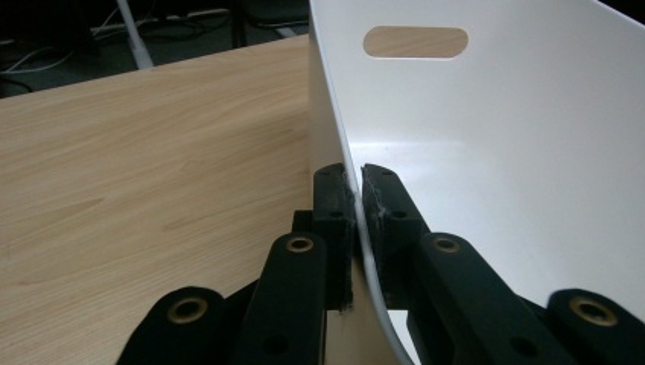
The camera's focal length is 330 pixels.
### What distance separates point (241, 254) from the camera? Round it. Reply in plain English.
The depth is 0.24 m.

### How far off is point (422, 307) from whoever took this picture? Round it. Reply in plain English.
The camera is 0.07 m from point (422, 307).

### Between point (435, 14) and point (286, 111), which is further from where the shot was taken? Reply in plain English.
Point (286, 111).

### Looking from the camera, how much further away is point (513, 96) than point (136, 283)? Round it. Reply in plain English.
0.06 m.

